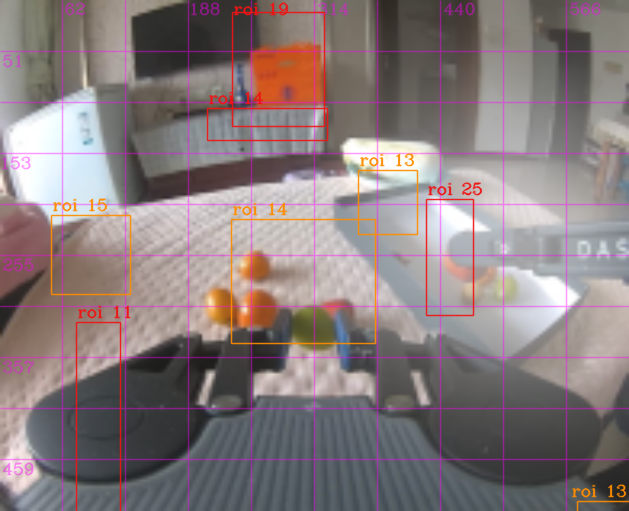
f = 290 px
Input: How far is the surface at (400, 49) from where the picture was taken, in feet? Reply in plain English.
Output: About 9.2ft.
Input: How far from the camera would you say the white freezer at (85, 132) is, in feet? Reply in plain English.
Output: It's roughly 4.0ft from the lens.
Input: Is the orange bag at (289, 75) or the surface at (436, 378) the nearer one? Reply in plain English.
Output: The closer one is the surface at (436, 378).
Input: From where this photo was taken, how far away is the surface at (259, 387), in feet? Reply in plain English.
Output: Roughly 0.7ft from the viewpoint.
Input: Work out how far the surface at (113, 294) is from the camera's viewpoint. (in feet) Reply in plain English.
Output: Depth: 1.0ft.
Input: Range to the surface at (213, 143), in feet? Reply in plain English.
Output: Close to 5.4ft.
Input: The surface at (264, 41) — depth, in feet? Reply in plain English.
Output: It's roughly 5.6ft from the lens.
